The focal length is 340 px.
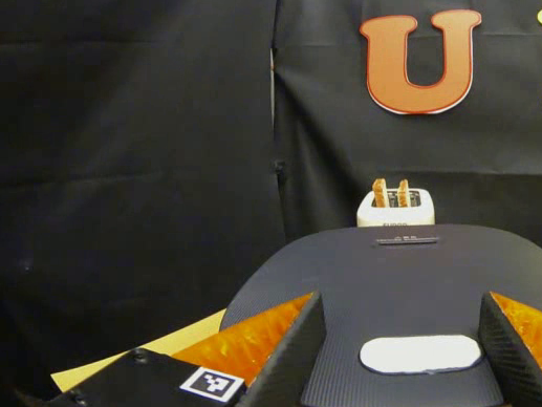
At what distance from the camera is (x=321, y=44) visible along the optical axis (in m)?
0.807

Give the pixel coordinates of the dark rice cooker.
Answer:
[419,273]

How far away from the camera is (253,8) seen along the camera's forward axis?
0.830m

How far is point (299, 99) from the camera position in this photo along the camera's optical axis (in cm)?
84.9

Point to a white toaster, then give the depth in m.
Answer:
[395, 214], 0.472 m

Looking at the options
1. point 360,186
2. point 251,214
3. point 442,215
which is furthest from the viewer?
point 251,214

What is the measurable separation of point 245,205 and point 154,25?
0.587 m

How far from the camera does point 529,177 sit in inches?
21.10

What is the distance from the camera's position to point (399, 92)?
0.706m

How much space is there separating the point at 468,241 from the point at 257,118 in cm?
74.7

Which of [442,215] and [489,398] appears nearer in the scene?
[489,398]

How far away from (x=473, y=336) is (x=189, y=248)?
0.800m

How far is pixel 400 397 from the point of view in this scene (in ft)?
0.349

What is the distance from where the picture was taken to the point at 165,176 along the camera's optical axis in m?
0.813

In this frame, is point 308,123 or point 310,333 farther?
point 308,123

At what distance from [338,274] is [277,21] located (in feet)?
3.030

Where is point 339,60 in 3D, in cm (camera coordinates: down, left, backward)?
(-42.1, -15.5, -78.7)

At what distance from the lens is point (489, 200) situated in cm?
60.6

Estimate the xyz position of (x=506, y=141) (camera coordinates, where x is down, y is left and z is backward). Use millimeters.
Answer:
(-145, -491, -562)
